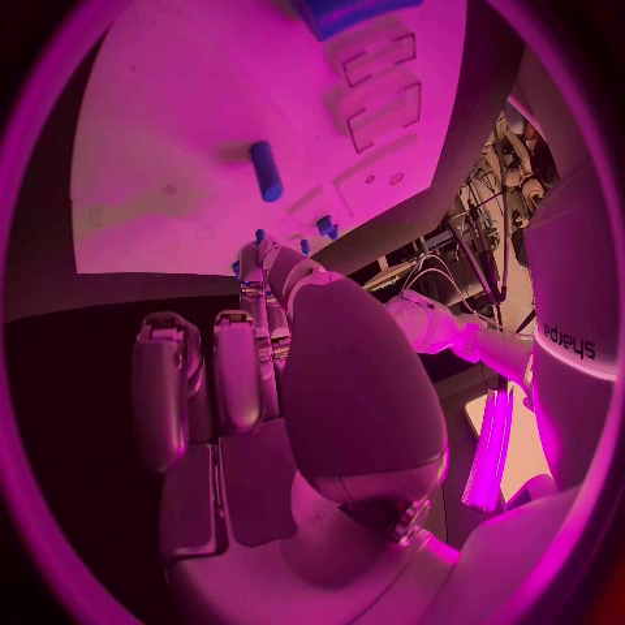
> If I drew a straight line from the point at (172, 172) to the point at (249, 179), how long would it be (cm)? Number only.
7
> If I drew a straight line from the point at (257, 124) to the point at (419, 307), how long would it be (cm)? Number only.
39
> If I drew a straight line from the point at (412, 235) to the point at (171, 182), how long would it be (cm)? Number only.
67
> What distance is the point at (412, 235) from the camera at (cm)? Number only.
55
